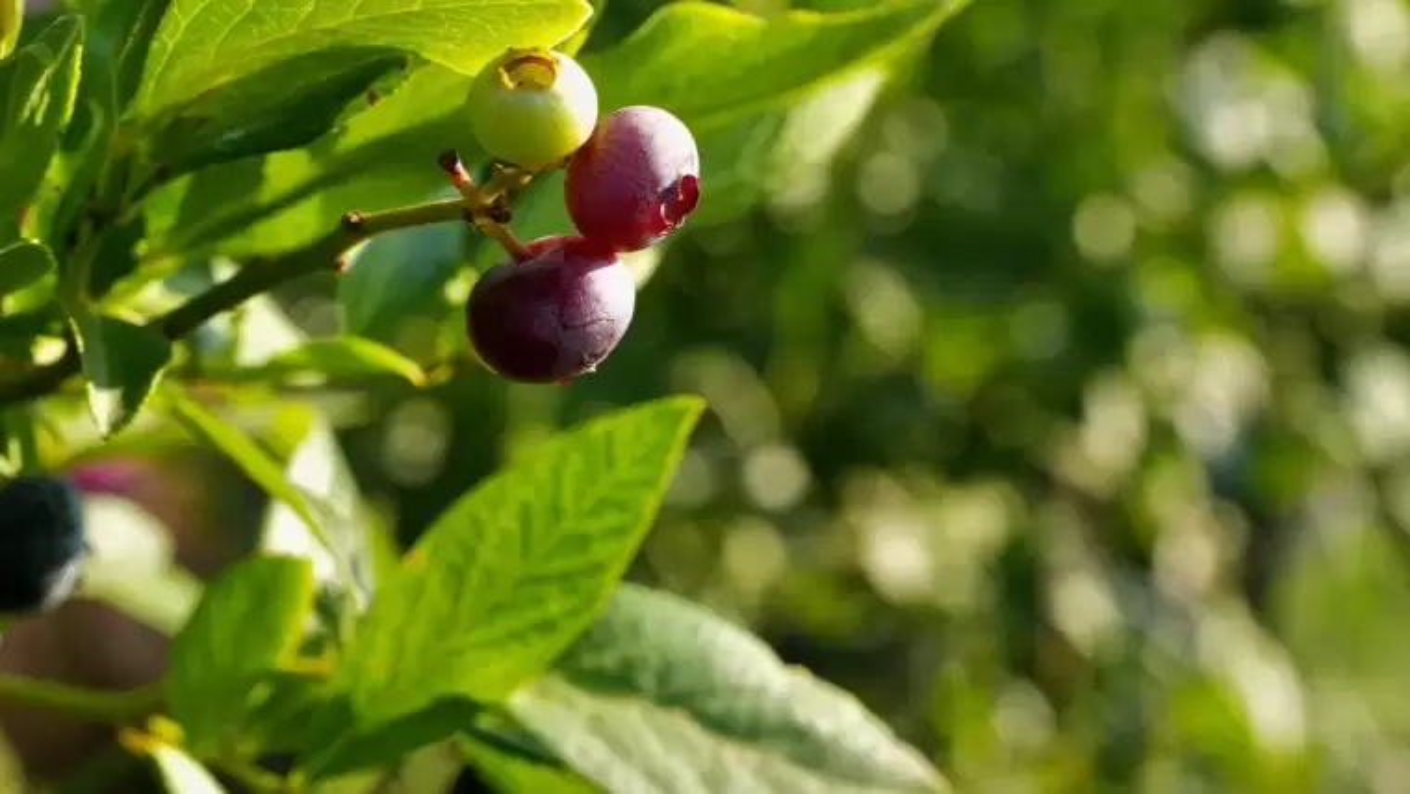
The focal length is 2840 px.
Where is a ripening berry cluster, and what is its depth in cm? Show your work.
Position in the image: (600, 199)
Edges: (555, 381), (585, 73)
Apparent span = sqrt((585 - 555)^2 + (381 - 73)^2) = 309 px
Physical span ≈ 2.3 cm
Distance from the camera = focal length * physical span / apparent span = 2840 * 2.3 / 309 = 21.1 cm
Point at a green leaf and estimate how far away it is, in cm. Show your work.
Position in the image: (516, 564)
Edges: (357, 713), (698, 401)
Apparent span = sqrt((698 - 357)^2 + (713 - 401)^2) = 462 px
Physical span ≈ 4.3 cm
Distance from the camera = focal length * physical span / apparent span = 2840 * 4.3 / 462 = 26.4 cm
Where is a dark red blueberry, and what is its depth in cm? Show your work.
Position in the image: (551, 310)
Edges: (472, 345), (631, 275)
Apparent span = sqrt((631 - 472)^2 + (345 - 275)^2) = 174 px
Physical span ≈ 1.3 cm
Distance from the camera = focal length * physical span / apparent span = 2840 * 1.3 / 174 = 21.2 cm
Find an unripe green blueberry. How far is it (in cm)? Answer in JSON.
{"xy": [533, 108], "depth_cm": 20.5}
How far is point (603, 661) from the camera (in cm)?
28.8
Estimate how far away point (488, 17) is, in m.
0.210
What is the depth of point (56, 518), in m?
0.274
